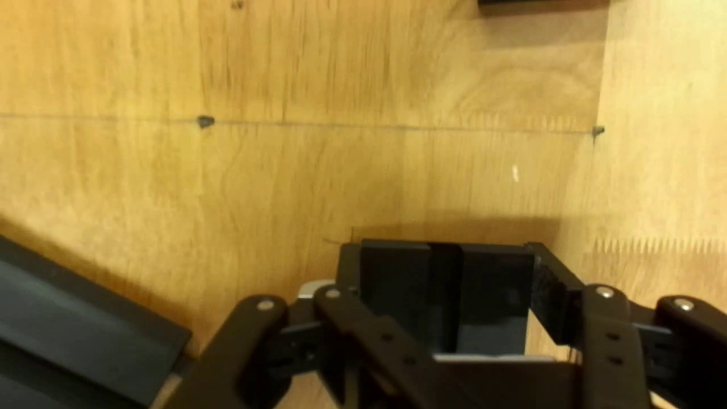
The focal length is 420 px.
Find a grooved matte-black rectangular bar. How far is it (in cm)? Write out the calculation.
Position in the image: (74, 324)
Opposite edges: (55, 365), (95, 284)
Span in pixels = √((95 - 55)² + (365 - 284)²) = 90 px
True span ≈ 3.3 cm
Distance = focal length · true span / span in pixels = 420 · 3.3 / 90 = 15.4 cm
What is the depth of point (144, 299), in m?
0.163
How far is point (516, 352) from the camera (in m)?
0.156
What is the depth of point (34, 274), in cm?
14.8
